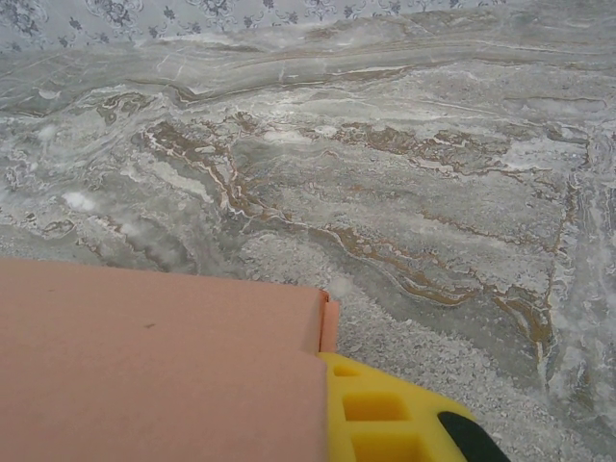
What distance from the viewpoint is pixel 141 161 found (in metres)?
0.289

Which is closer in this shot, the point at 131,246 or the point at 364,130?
the point at 131,246

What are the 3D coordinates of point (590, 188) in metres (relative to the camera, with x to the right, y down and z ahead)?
(0.171, -0.026, 0.226)

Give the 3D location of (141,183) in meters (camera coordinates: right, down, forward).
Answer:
(-0.122, -0.035, 0.273)

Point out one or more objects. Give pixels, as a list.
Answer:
- card panel [154, 367]

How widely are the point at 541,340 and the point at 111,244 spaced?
24.7 centimetres

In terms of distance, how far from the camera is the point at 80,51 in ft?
1.397

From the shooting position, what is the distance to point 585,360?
16.6 centimetres

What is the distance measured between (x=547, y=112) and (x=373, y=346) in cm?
22.3

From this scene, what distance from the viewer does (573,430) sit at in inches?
5.93

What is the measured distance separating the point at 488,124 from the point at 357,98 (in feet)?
0.338

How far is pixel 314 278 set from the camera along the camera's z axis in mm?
207

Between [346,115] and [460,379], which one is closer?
[460,379]

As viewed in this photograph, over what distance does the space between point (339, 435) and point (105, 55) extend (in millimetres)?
480

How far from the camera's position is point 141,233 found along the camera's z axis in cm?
24.3

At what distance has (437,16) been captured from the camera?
15.14 inches

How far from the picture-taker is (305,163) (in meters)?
0.267

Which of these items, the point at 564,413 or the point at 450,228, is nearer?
the point at 564,413
